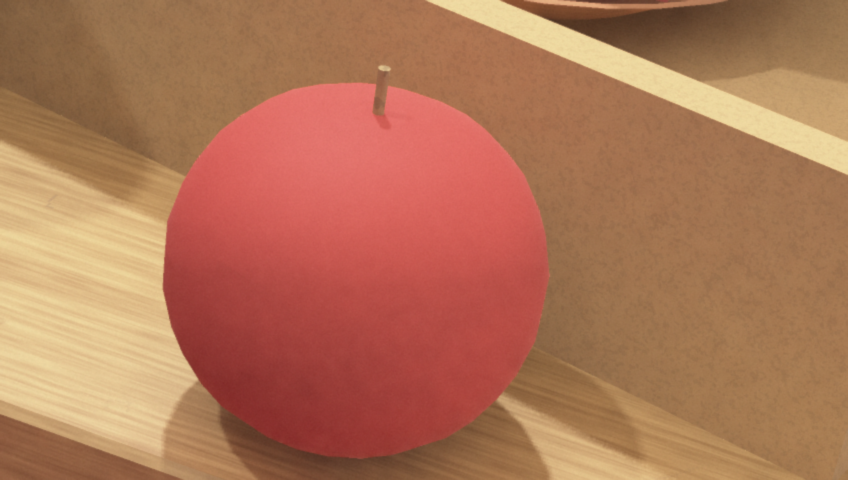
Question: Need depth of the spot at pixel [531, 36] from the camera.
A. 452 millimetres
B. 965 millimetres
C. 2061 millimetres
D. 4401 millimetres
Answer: A

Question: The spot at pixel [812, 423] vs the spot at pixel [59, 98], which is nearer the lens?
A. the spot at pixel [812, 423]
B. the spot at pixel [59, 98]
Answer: A

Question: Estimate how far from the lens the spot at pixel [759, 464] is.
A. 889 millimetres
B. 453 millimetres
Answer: B

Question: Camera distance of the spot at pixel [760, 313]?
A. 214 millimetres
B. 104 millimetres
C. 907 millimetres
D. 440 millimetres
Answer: D

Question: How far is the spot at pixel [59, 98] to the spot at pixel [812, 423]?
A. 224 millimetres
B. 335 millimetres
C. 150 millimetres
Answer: A

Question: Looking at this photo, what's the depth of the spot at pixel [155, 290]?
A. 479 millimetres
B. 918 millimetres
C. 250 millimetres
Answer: A

